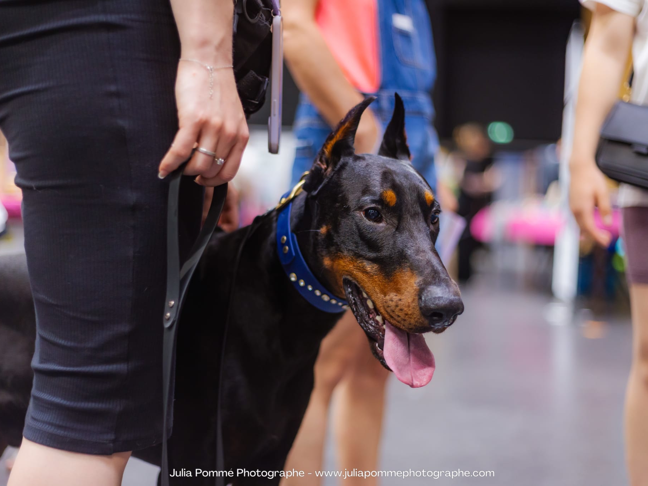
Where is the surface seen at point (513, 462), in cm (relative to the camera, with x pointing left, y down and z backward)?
(-72, 83, -228)

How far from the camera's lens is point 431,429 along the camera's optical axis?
8.73 feet

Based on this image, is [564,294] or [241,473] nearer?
[241,473]

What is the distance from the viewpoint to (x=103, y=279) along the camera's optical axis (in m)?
0.77

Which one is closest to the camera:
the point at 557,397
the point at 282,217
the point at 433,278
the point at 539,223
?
the point at 433,278

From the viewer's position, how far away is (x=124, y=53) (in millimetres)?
769

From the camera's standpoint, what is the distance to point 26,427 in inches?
31.6

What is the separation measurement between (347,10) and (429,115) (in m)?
0.37

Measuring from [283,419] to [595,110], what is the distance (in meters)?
1.05

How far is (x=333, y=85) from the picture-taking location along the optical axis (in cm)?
140

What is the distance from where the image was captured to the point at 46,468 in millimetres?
770

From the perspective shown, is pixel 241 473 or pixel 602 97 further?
pixel 602 97

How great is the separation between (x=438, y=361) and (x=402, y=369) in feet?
10.2

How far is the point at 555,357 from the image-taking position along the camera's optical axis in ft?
13.7

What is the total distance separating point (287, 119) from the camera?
9470 mm

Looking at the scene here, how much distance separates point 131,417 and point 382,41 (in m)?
1.14

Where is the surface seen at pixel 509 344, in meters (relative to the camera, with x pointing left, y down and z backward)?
(-1.41, 0.77, -4.57)

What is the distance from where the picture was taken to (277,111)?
1068 mm

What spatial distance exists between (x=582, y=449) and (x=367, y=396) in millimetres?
1282

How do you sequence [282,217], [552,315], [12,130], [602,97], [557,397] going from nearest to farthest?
[12,130] < [282,217] < [602,97] < [557,397] < [552,315]

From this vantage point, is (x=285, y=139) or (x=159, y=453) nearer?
(x=159, y=453)

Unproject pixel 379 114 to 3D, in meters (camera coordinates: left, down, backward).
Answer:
(-0.15, -0.34, -1.60)

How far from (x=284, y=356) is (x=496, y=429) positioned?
1808 mm
